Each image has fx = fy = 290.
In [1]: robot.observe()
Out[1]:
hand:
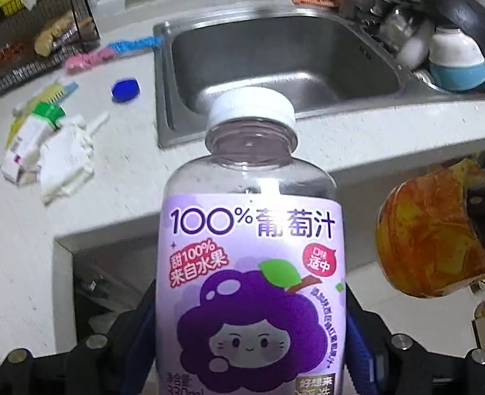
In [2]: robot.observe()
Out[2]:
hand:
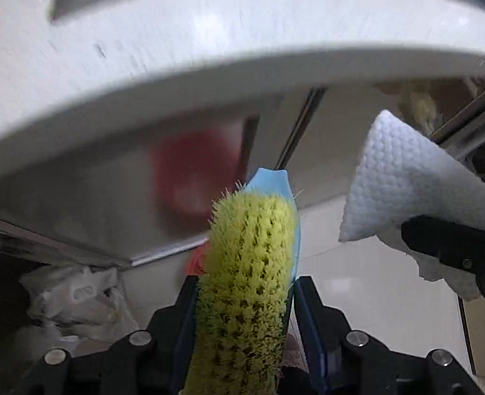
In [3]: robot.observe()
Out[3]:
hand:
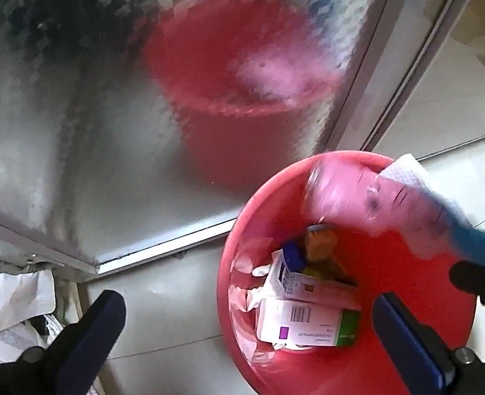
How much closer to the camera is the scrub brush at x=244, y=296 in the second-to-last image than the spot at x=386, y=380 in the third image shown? 0.101 meters
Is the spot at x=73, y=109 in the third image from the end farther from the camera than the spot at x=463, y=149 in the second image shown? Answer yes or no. no
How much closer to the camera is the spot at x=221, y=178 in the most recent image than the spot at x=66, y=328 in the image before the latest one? 0.251 meters
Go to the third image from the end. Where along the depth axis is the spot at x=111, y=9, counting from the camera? around 0.533 meters
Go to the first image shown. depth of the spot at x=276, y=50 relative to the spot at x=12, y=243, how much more around 0.359 meters
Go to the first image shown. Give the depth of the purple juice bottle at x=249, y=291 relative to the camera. around 0.080 meters
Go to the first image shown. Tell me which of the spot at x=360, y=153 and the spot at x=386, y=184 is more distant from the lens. the spot at x=386, y=184
